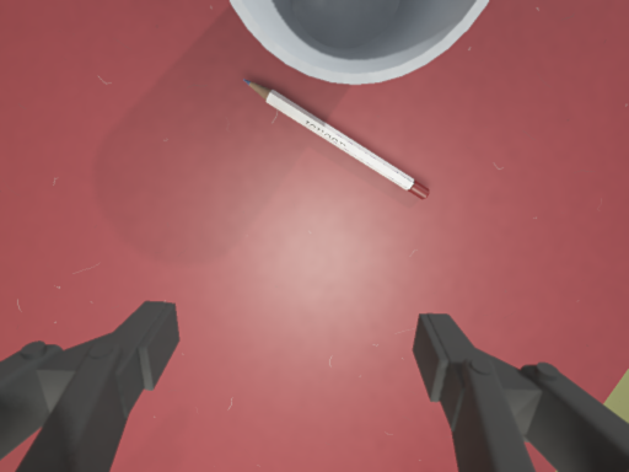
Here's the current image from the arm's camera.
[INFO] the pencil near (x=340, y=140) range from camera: 19.6 cm.
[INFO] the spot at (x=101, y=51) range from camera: 18.7 cm.
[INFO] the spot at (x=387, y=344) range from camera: 25.7 cm.
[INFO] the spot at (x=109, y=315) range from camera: 25.2 cm.
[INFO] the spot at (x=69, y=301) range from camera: 24.8 cm.
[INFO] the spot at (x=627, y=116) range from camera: 19.4 cm.
